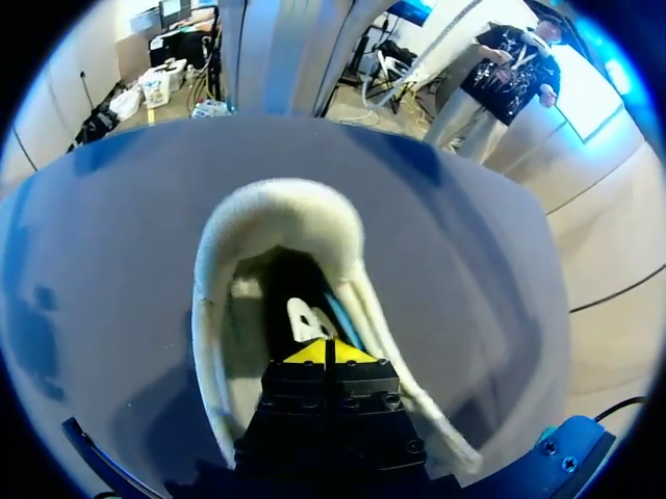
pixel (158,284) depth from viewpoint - 13.3cm
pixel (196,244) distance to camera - 15.3cm
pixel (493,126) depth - 83.7cm
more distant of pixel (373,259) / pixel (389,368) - pixel (373,259)
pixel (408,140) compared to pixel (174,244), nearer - pixel (174,244)
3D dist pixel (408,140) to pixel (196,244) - 30.6cm
